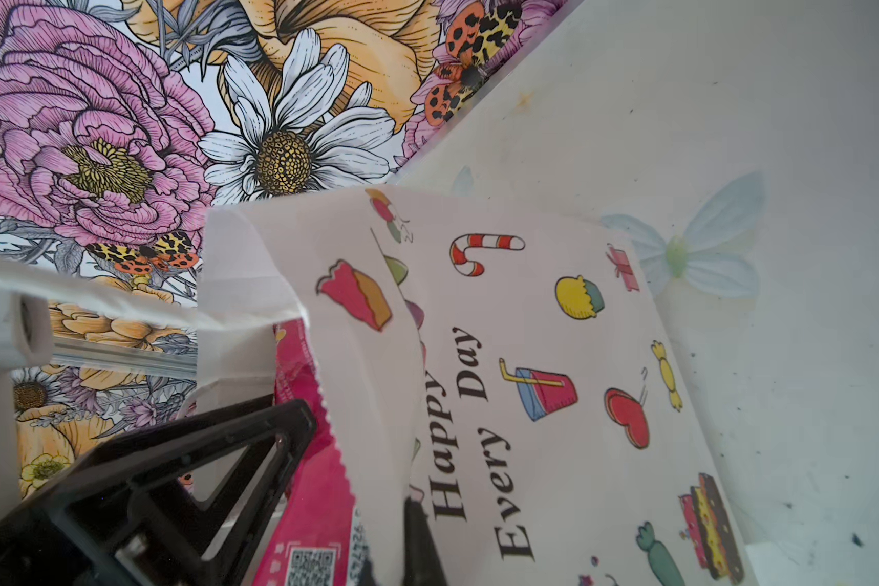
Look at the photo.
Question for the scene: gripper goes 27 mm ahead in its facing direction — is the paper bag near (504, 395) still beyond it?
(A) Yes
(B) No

(A)

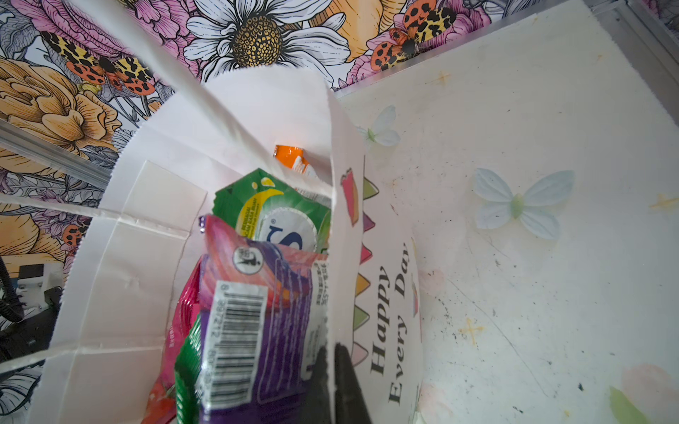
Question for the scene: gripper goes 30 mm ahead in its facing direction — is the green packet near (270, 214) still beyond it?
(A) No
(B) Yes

(B)

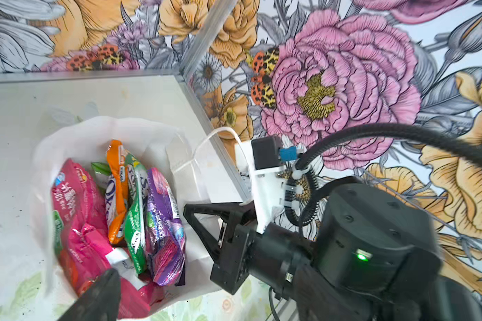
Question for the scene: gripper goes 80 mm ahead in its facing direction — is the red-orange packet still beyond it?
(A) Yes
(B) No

(A)

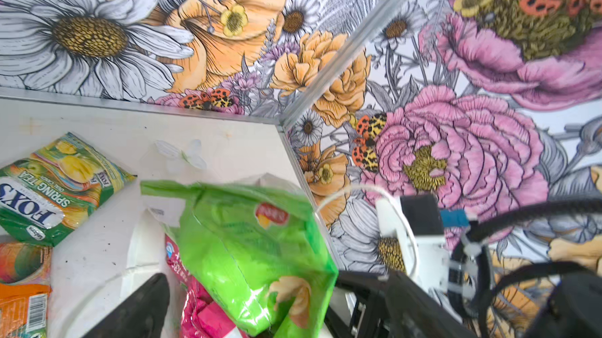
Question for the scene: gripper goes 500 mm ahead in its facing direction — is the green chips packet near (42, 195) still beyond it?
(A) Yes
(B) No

(B)

